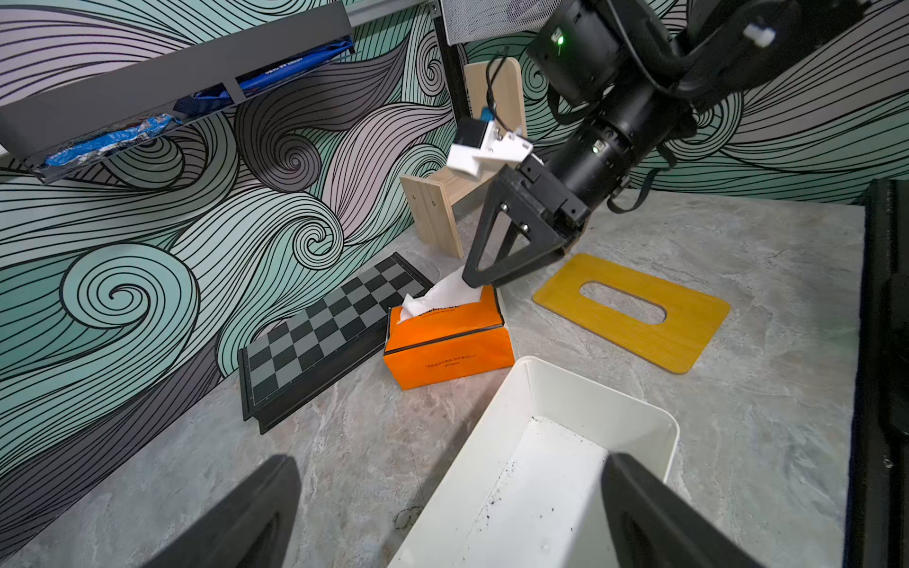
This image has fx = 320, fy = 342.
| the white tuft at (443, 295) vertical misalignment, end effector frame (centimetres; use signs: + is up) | -11 |
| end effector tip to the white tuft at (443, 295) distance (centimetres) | 33 |
